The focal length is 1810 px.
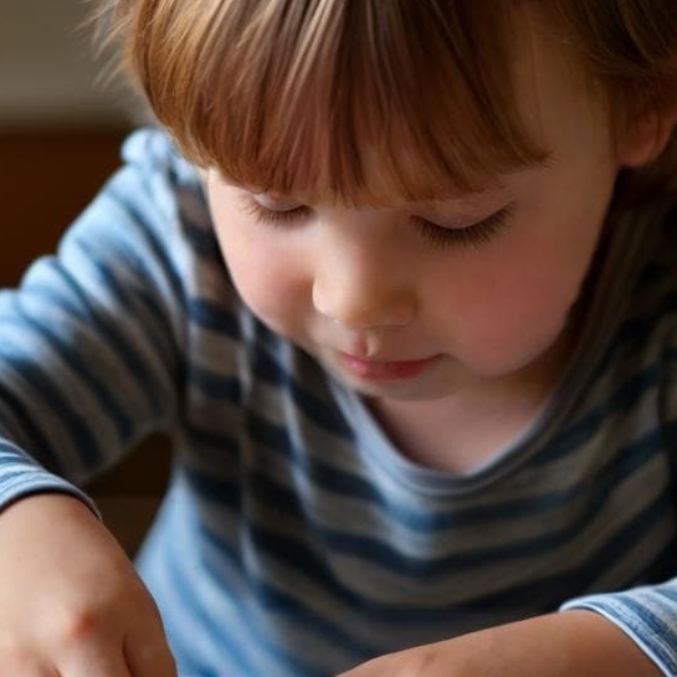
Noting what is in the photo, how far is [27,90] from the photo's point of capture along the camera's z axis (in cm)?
160

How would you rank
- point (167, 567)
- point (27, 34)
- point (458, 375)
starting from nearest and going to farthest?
point (458, 375)
point (167, 567)
point (27, 34)

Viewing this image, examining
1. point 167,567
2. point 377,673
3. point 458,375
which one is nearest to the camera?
point 377,673

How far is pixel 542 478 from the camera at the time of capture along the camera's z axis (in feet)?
2.56

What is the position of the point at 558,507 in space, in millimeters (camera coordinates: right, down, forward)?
(95, 73, 780)

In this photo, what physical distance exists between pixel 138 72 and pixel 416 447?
0.75ft

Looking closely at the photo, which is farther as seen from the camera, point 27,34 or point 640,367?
point 27,34

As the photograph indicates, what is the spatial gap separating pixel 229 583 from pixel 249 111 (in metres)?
0.33

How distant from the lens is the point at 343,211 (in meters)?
0.60

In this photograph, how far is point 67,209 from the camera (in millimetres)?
1627

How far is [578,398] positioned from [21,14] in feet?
3.13

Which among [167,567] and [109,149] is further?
[109,149]

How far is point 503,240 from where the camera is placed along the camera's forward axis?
631 millimetres

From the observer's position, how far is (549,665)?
56cm

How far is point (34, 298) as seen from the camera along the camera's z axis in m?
0.78

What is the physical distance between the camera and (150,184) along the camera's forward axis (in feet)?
2.66

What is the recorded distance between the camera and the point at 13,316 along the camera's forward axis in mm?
767

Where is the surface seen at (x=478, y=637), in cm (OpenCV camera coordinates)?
(4, 9, 56)

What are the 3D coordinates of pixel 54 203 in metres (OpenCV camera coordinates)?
(-0.25, -0.12, 1.62)

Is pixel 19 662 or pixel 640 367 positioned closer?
pixel 19 662

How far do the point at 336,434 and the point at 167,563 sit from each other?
14 cm

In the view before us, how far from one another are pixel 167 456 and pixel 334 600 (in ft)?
2.76

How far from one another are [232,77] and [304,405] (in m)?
0.25
